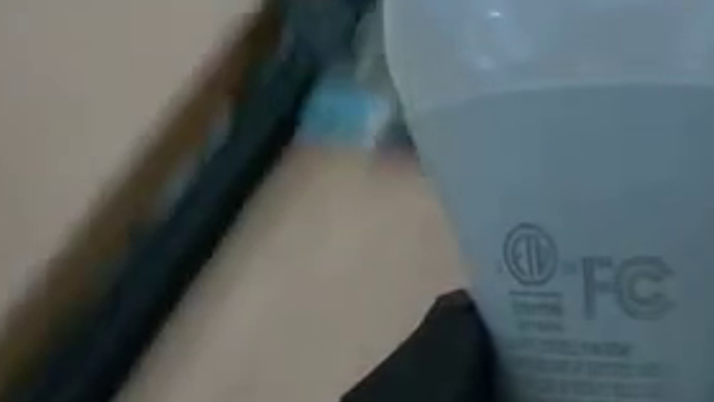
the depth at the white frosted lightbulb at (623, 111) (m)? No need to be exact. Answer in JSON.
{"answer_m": 0.08}

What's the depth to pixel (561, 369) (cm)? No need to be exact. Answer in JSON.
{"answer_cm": 9}

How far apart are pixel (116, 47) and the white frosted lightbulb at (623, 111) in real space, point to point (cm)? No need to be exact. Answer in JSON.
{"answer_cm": 43}

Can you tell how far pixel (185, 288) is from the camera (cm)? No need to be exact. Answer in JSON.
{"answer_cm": 36}

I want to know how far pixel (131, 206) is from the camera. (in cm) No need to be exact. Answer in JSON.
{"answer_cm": 39}

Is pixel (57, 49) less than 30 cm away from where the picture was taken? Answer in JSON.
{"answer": false}

